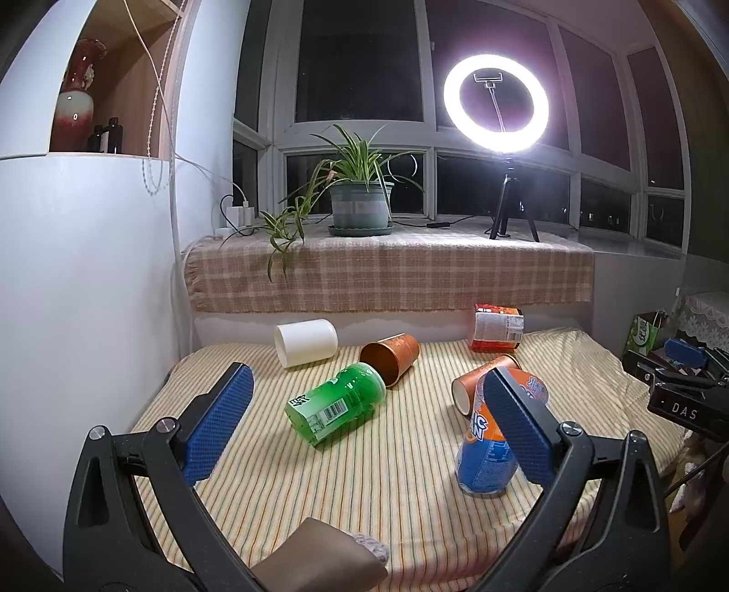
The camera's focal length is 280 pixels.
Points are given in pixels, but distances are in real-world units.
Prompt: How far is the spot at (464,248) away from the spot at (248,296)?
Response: about 42.3 cm

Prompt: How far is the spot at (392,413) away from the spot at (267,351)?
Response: about 27.1 cm

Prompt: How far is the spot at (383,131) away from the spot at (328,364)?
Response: about 102.7 cm

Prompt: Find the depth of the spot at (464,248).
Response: about 50.0 cm

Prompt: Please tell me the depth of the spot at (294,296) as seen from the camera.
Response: about 51.7 cm

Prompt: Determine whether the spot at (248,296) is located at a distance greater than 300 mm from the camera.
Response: yes

